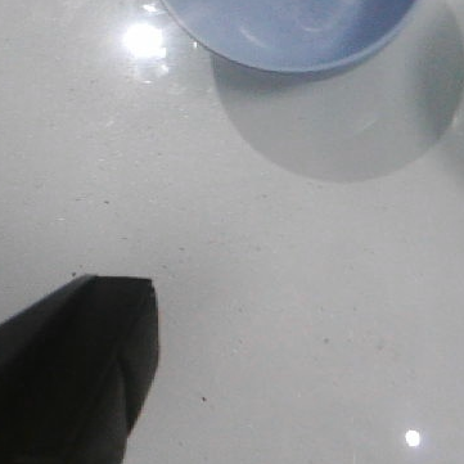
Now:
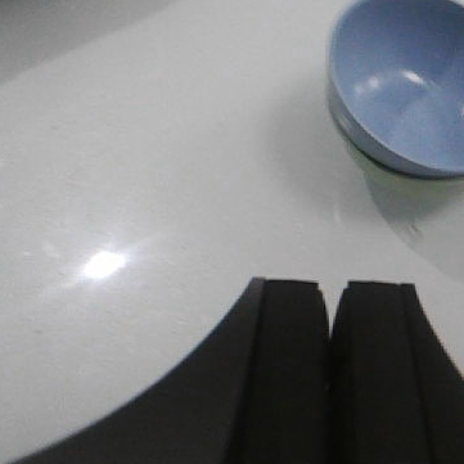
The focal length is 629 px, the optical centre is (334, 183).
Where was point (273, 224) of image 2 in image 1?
[383, 188]
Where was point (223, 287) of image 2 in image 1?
[309, 262]
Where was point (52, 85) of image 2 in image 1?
out of view
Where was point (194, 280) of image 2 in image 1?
[275, 246]
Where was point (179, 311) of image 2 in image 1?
[252, 284]
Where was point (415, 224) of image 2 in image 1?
out of view
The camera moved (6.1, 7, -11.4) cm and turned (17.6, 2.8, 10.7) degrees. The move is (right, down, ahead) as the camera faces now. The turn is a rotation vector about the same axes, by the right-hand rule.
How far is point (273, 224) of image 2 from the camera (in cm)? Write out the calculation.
Match in image 1: (383, 188)
Lens distortion: small
Without the rotation = (383, 188) rotated by (-17.6, -2.8, -10.7) degrees = (373, 380)
Parallax in y = 380 − 224 = 156 px
Pixels from centre = 380 − 183 = 197 px
Depth = (focal length × move down − pixels from centre × move ahead) ÷ parallax = (629 × 7 − 197 × (-11.4)) ÷ 156 = (4403 − (-2245.8)) ÷ 156 = 6648.8 ÷ 156 = 42.6 cm
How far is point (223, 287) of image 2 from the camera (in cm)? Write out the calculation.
Match in image 1: (309, 262)
Lens distortion: small
Without the rotation = (309, 262) rotated by (-17.6, -2.8, -10.7) degrees = (310, 479)
Parallax in y = 479 − 287 = 192 px
Pixels from centre = 479 − 183 = 296 px
Depth = (focal length × move down − pixels from centre × move ahead) ÷ parallax = (629 × 7 − 296 × (-11.4)) ÷ 192 = (4403 − (-3374.4)) ÷ 192 = 7777.4 ÷ 192 = 40.5 cm
